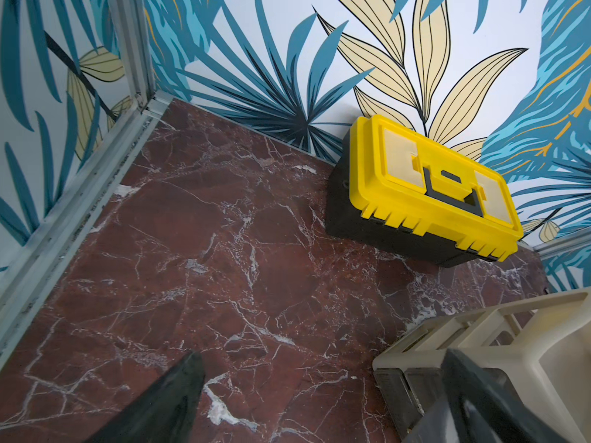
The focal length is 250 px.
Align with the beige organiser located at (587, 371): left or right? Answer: right
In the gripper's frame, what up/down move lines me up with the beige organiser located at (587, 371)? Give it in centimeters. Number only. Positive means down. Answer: 18.1
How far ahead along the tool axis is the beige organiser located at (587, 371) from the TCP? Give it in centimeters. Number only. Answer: 11.5
